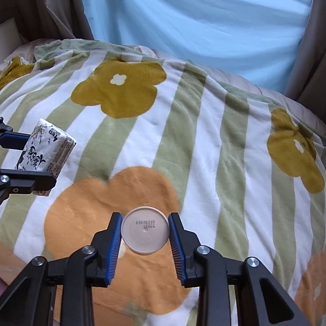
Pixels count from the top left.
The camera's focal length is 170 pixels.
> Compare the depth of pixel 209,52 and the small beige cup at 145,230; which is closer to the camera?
The small beige cup at 145,230 is the nearer one.
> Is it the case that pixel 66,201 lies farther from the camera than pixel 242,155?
No
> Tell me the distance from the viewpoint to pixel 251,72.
It's 68.9cm away.
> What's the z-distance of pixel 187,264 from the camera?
About 7.0cm from the camera.
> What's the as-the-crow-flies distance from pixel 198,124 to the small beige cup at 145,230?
Close to 32.0cm.
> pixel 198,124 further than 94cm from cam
No
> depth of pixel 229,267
I'd say 6.6cm.
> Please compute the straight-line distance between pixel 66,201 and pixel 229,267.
My estimate is 29.4cm.
